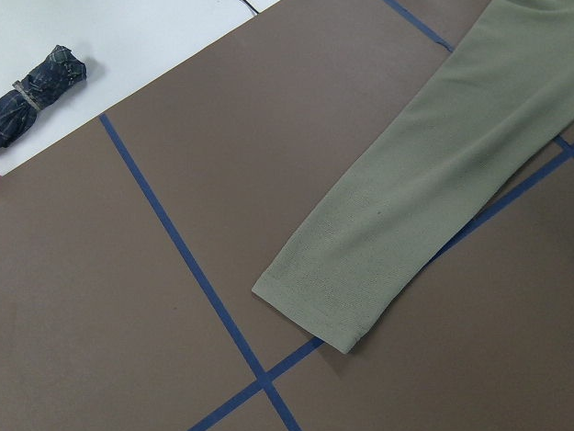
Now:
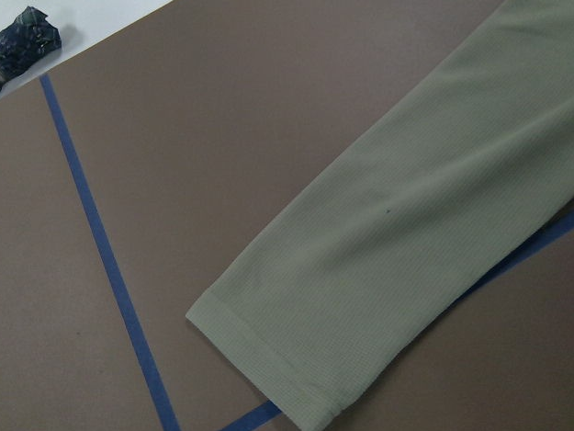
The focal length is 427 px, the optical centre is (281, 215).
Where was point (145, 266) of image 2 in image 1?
[215, 259]
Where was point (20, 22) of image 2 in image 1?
[53, 60]
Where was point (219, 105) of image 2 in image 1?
[251, 139]
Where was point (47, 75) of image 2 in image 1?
[105, 116]
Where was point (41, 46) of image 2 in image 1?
[71, 79]
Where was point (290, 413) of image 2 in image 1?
[329, 343]
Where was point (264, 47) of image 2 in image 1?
[278, 93]
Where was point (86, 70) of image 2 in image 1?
[138, 111]
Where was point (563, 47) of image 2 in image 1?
[485, 94]
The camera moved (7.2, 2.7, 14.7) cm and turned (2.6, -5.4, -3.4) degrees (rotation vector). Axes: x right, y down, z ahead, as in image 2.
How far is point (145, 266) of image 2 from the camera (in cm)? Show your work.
In image 1: (215, 259)
Lens distortion: small
With the camera's turn undone = (215, 259) rotated by (-2.6, 5.4, 3.4) degrees = (252, 275)
Disparity in x = 252 - 145 = 107 px
Pixels from centre = 252 - 281 = -29 px
Depth = (focal length × move right - pixels from centre × move ahead) / disparity = (427 × 7.2 - (-29) × 14.7) / 107 = (3074.4 - (-426.3)) / 107 = 3500.7 / 107 = 32.7 cm
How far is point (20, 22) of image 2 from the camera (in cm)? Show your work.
In image 1: (53, 60)
Lens distortion: small
With the camera's turn undone = (53, 60) rotated by (-2.6, 5.4, 3.4) degrees = (114, 76)
Disparity in x = 114 - 20 = 94 px
Pixels from centre = 114 - 281 = -167 px
Depth = (focal length × move right - pixels from centre × move ahead) / disparity = (427 × 7.2 - (-167) × 14.7) / 94 = (3074.4 - (-2454.9)) / 94 = 5529.3 / 94 = 58.8 cm
